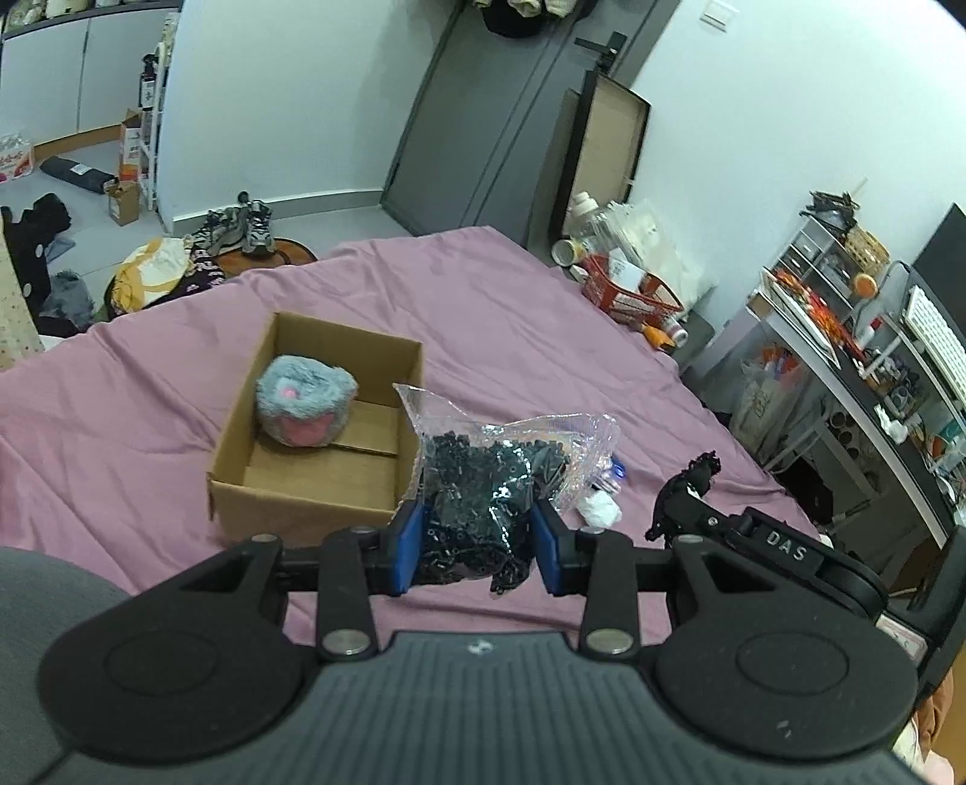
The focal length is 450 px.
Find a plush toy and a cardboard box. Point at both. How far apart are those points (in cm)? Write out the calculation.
Plush toy: at (303, 399), depth: about 36.4 cm
Cardboard box: at (276, 475), depth: about 37.4 cm
Difference in the image plane: about 7.6 cm
Depth difference = 37.4 - 36.4 = 1.0 cm
Distance = sqrt(difference in the image plane^2 + depth difference^2) = sqrt(7.6^2 + 1.0^2) = 7.7 cm
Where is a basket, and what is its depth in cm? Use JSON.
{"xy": [649, 306], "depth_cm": 83.9}
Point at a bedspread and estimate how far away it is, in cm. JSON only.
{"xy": [108, 421], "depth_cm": 33.4}
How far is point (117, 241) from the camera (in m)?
1.033
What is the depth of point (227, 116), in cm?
100.4
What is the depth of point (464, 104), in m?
1.341
